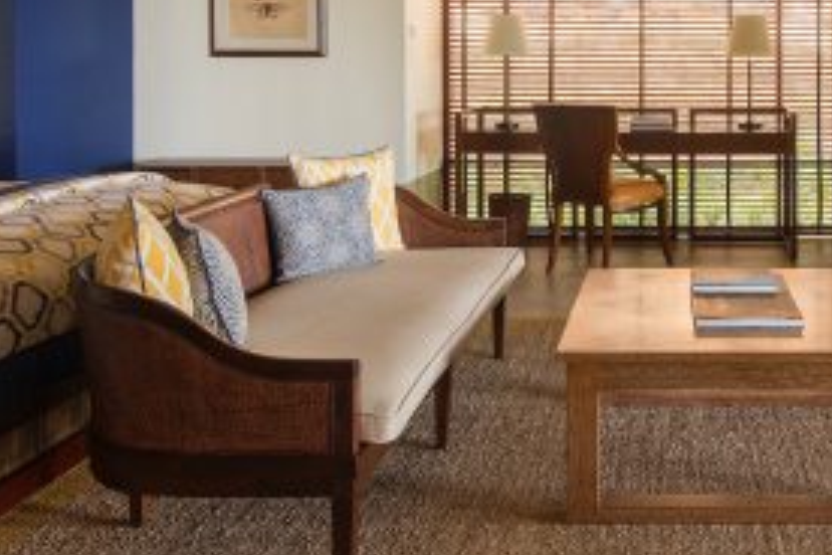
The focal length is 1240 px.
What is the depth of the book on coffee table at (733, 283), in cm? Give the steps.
Opposite edges: (691, 287), (785, 285)
Physical size ≈ 30.8 cm
Size in pixels = √((785 − 691)² + (287 − 285)²) = 94 px
Depth = focal length × physical size / size in pixels = 1240 × 30.8 / 94 = 406.3 cm
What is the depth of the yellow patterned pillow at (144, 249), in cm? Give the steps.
Opposite edges: (93, 263), (194, 299)
Physical size ≈ 25.4 cm
Size in pixels = √((194 − 93)² + (299 − 263)²) = 107 px
Depth = focal length × physical size / size in pixels = 1240 × 25.4 / 107 = 294.4 cm
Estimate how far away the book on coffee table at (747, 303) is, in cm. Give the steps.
Opposite edges: (690, 310), (799, 308)
Physical size ≈ 31.9 cm
Size in pixels = √((799 − 690)² + (310 − 308)²) = 109 px
Depth = focal length × physical size / size in pixels = 1240 × 31.9 / 109 = 362.9 cm
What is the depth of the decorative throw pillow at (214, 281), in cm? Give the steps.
Opposite edges: (198, 225), (231, 344)
Physical size ≈ 31.2 cm
Size in pixels = √((231 − 198)² + (344 − 225)²) = 123 px
Depth = focal length × physical size / size in pixels = 1240 × 31.2 / 123 = 314.5 cm
